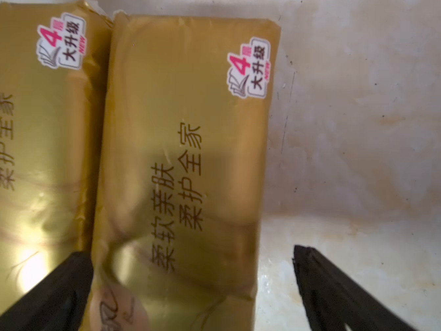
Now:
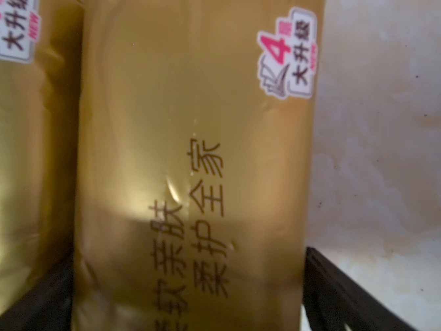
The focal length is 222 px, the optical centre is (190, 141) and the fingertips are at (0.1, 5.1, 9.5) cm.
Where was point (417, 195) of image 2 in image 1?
[377, 183]
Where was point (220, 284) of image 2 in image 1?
[197, 221]
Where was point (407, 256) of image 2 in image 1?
[370, 235]
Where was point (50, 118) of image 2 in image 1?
[90, 106]
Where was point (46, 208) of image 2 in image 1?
[86, 169]
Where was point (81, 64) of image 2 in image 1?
[108, 71]
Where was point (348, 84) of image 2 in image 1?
[318, 90]
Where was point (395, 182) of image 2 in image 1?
[358, 171]
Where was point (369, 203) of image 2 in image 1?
[336, 188]
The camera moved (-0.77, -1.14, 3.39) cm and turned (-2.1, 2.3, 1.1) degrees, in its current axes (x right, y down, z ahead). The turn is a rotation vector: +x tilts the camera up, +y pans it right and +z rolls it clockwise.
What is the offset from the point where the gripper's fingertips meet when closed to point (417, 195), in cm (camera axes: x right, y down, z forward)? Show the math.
Match in image 1: (377, 183)
Lens distortion: small
Without the rotation = (377, 183) rotated by (2.1, -2.3, -1.1) degrees = (362, 170)
Shift in x = 362 − 417 = -55 px
Pixels from centre = 362 − 190 = 172 px
Depth = (focal length × move right − pixels from centre × move ahead) ÷ shift = (222 × (-0.77) − 172 × 3.39) ÷ (-55) = (-170.94 − 583.08) ÷ (-55) = -754.02 ÷ (-55) = 13.7 cm
Right of the camera ≈ 14.1 cm
Down from the camera ≈ 3.1 cm
From the fingertips = (right, down, depth) − fingertips = (14.1, 3.1, 13.7) − (0.1, 5.1, 9.5) = (14.0, -2.0, 4.2) cm
Between the fingers? no
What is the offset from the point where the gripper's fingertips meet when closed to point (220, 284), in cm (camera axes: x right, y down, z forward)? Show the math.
Match in image 1: (197, 221)
Lens distortion: small
Without the rotation = (197, 221) rotated by (2.1, -2.3, -1.1) degrees = (189, 212)
Shift in y = 212 − 284 = -72 px
Pixels from centre = 212 − 141 = 71 px
Depth = (focal length × move down − pixels from centre × move ahead) ÷ shift = (222 × (-1.14) − 71 × 3.39) ÷ (-72) = (-253.08 − 240.69) ÷ (-72) = -493.77 ÷ (-72) = 6.9 cm
Right of the camera ≈ 0.9 cm
Down from the camera ≈ 4.1 cm
From the fingertips = (right, down, depth) − fingertips = (0.9, 4.1, 6.9) − (0.1, 5.1, 9.5) = (0.8, -1.0, -2.6) cm
Between the fingers? no
